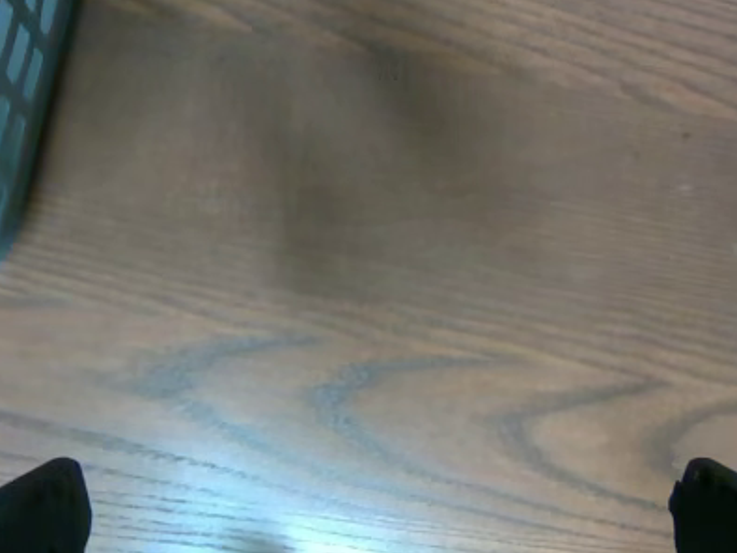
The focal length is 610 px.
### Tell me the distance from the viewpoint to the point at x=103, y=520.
approximately 33.1 centimeters

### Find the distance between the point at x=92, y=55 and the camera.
approximately 36.6 centimeters

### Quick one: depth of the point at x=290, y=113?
approximately 37.3 centimeters

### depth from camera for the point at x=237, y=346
approximately 35.1 centimeters

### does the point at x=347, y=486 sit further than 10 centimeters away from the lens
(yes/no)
yes

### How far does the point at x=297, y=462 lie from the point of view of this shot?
approximately 34.5 centimeters

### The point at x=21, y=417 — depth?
approximately 33.5 centimeters

